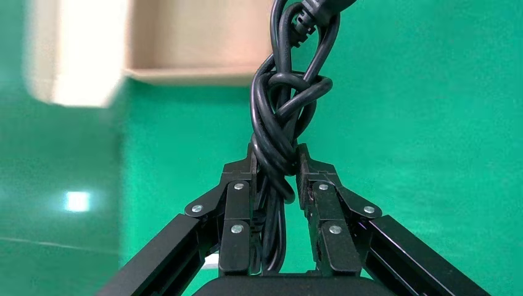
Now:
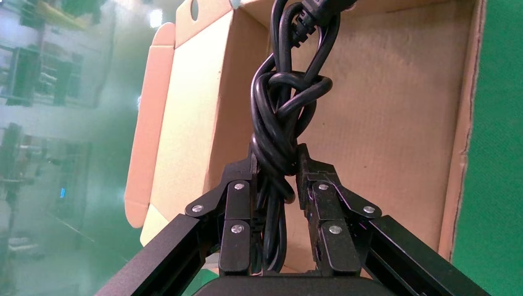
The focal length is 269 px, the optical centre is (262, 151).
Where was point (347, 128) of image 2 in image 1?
out of view
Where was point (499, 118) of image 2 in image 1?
out of view
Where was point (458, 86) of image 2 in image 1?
out of view
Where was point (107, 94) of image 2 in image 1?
out of view
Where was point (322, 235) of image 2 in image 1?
on the gripper
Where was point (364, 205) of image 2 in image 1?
on the gripper
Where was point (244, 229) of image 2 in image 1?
on the gripper
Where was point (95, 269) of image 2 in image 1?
[5, 162]
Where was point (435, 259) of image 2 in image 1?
on the gripper
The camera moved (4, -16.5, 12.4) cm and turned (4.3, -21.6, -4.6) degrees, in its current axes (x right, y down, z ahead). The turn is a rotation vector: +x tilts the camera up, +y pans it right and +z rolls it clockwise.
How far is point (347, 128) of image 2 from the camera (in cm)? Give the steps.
Same point in image 1: out of view, so can't triangulate
Depth ~ 22.0 cm
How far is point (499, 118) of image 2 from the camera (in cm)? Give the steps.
Same point in image 1: out of view, so can't triangulate
Depth ~ 17.0 cm
